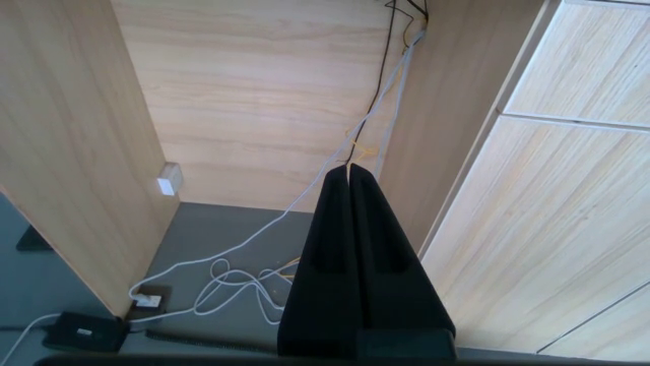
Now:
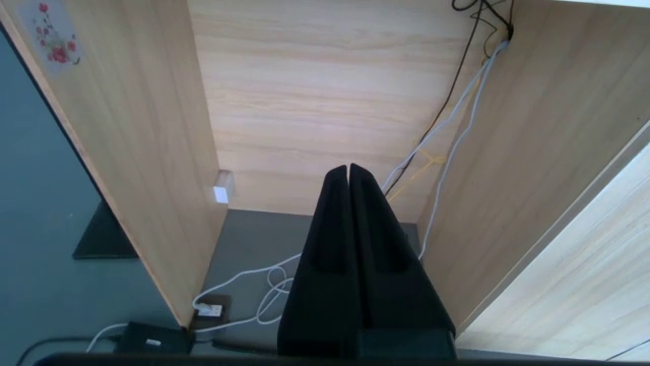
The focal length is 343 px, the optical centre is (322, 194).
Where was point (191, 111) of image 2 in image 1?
[119, 101]
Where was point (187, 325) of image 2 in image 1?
[122, 316]
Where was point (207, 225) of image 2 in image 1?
[149, 216]
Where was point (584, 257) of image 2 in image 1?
[477, 245]
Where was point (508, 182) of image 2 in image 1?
[418, 171]
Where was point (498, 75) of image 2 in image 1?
[417, 65]
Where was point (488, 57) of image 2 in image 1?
[407, 47]
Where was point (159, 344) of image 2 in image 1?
[90, 333]
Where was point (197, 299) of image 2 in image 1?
[133, 289]
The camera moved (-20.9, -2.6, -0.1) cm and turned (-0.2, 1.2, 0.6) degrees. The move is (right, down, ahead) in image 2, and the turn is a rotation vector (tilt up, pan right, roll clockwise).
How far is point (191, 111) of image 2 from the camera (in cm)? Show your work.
Match in image 1: (119, 101)
Lens distortion: small
With the camera's turn undone = (119, 101) rotated by (0.2, -1.2, -0.6) degrees = (108, 101)
Disparity in x = 108 - 191 = -83 px
Pixels from centre = 108 - 322 = -214 px
Depth = (focal length · move right - pixels from centre · move ahead) / disparity = (343 · (-20.9) - (-214) · (-0.1)) / (-83) = (-7168.7 - 21.4) / (-83) = -7190.1 / (-83) = 86.6 cm
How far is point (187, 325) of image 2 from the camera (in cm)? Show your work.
Match in image 1: (122, 316)
Lens distortion: small
With the camera's turn undone = (122, 316) rotated by (0.2, -1.2, -0.6) degrees = (114, 318)
Disparity in x = 114 - 187 = -73 px
Pixels from centre = 114 - 322 = -208 px
Depth = (focal length · move right - pixels from centre · move ahead) / disparity = (343 · (-20.9) - (-208) · (-0.1)) / (-73) = (-7168.7 - 20.8) / (-73) = -7189.5 / (-73) = 98.5 cm
